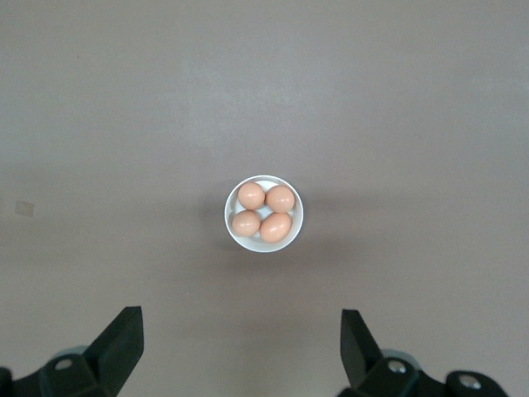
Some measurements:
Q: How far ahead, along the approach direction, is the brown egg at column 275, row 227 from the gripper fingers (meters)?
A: Approximately 0.344 meters.
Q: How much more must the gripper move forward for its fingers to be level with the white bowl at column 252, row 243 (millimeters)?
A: It's 354 millimeters.
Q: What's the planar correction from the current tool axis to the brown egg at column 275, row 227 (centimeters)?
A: The gripper should go 2.7 centimeters right and 3.1 centimeters down.
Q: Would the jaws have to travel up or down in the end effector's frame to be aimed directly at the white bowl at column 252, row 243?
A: The gripper should go down.
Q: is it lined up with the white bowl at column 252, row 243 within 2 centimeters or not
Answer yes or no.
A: no
